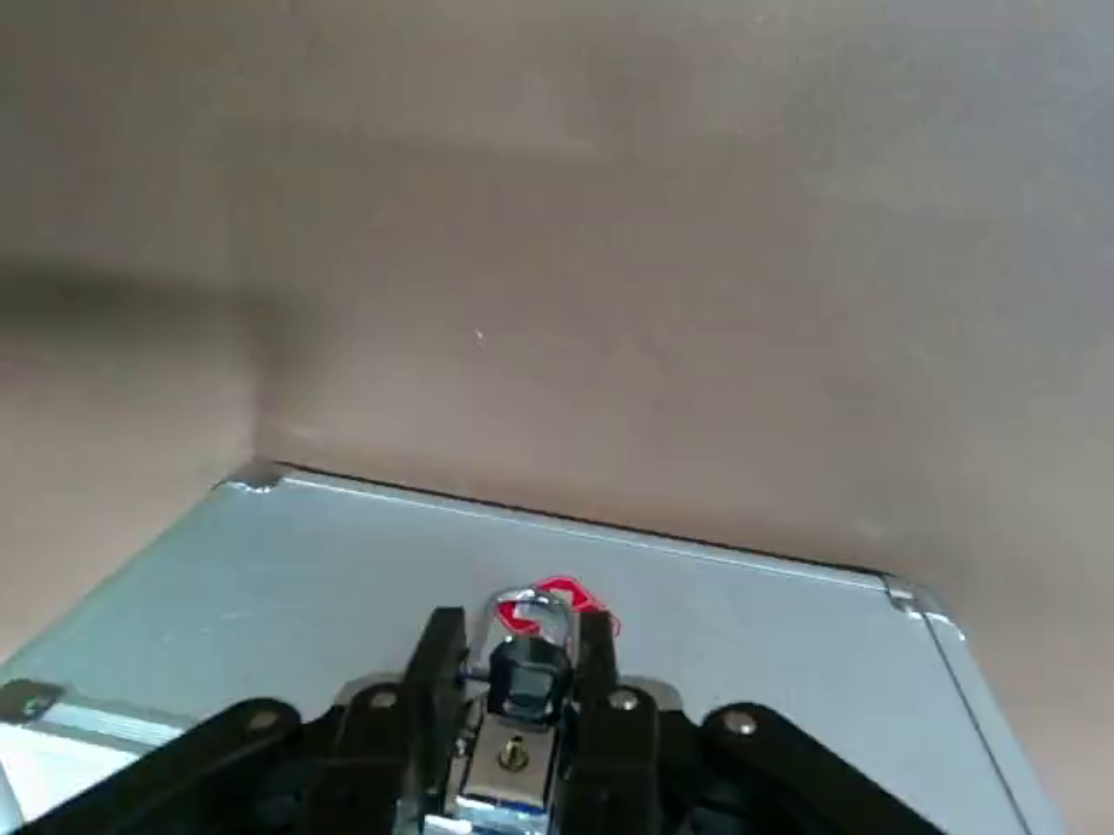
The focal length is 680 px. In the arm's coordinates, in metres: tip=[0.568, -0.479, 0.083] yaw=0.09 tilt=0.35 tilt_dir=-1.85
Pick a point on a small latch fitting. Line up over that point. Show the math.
Small latch fitting: pixel (528, 661)
Spot straight below the gripper: (524, 645)
Gap right in the image ≈ 0.005 m
Gap up in the image ≈ 0.014 m (as if seen from straight overhead; perspective puts the point's pixel below the landing spot)
Image right, in the arm's axes = (cos(yaw), sin(yaw)) = (cos(0.09), sin(0.09)) = (0.996, 0.090)
Image up, in the arm's axes = (-sin(yaw), cos(yaw)) = (-0.090, 0.996)
Move = gap right × image right + gap up × image up = 0.005 × (0.996, 0.090) + 0.014 × (-0.090, 0.996) = (0.004, 0.014) m
Goal = tip + move = (0.568, -0.479) + (0.004, 0.014) = (0.572, -0.465) m
Distance to move = √(0.004² + 0.014²) = 0.015 m
Lined up to begin with (within 0.02 m)? 0.015 < 0.02, so yes
